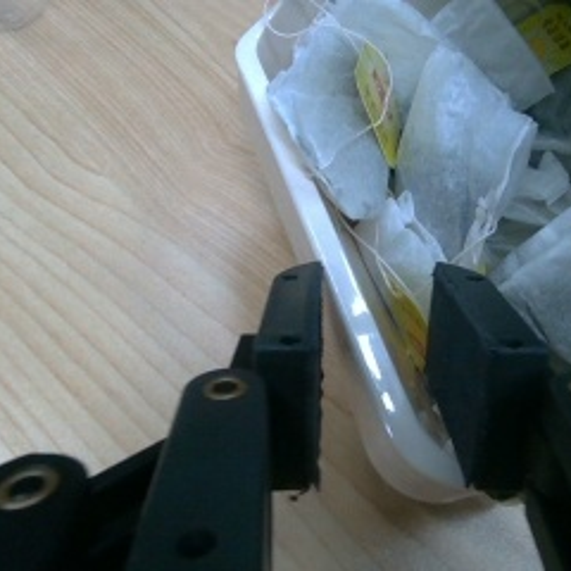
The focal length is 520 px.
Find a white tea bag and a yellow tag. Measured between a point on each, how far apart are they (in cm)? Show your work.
White tea bag: at (491, 32), depth: about 16.4 cm
Yellow tag: at (372, 77), depth: about 15.3 cm
Offset in the image plane: about 4.3 cm
Depth offset = 16.4 - 15.3 = 1.1 cm
Total distance = sqrt(offset in the image plane^2 + depth offset^2) = sqrt(4.3^2 + 1.1^2) = 4.4 cm
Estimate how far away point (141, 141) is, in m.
0.201
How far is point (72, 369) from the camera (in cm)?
14.8
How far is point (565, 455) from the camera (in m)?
0.063
